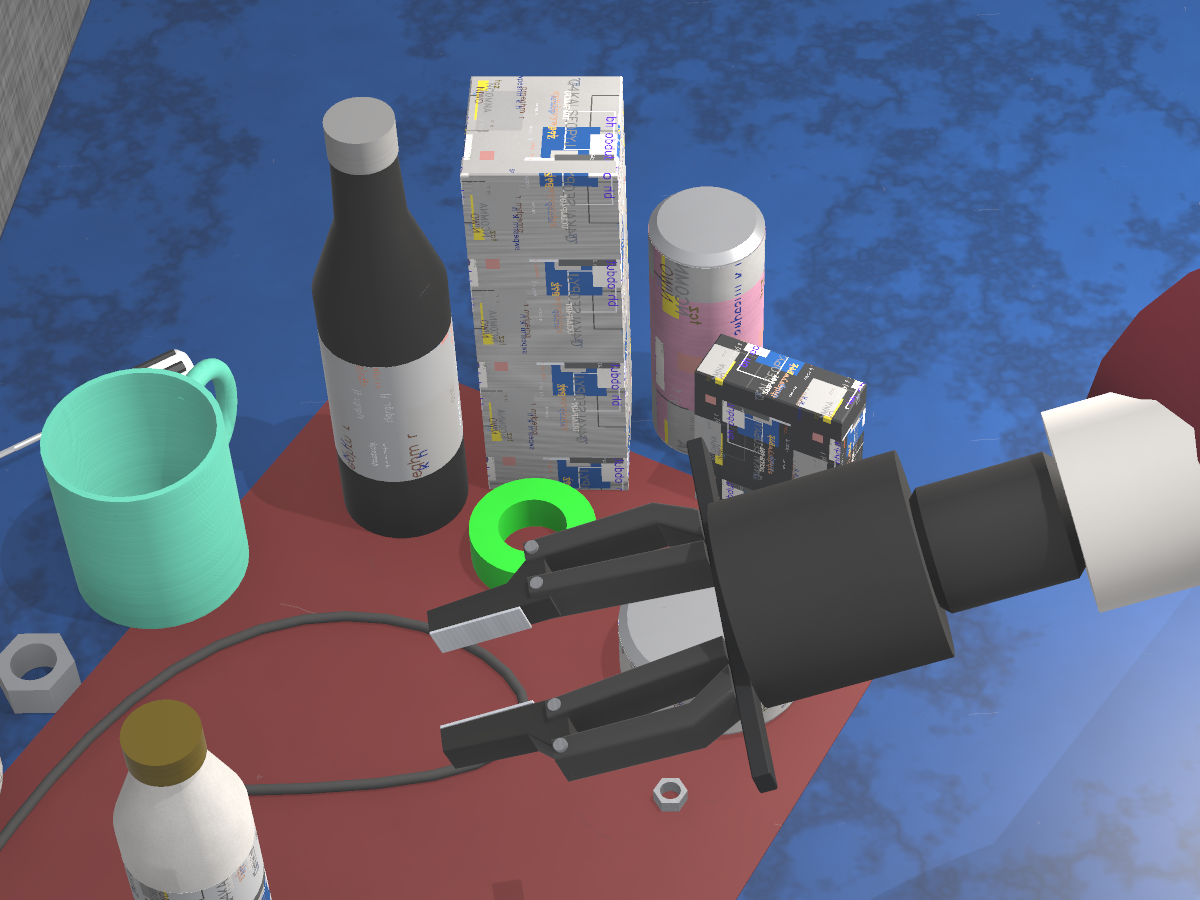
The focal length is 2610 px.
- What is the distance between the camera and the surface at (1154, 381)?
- 812 mm.
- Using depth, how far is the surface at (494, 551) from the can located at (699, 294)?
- 151 mm.
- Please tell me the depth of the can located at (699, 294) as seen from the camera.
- 1177 mm.
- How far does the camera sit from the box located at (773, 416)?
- 1174 mm.
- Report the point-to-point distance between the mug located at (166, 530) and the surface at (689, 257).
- 261 mm.
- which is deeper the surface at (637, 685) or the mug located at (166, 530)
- The mug located at (166, 530).
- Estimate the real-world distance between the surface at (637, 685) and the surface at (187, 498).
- 371 mm.
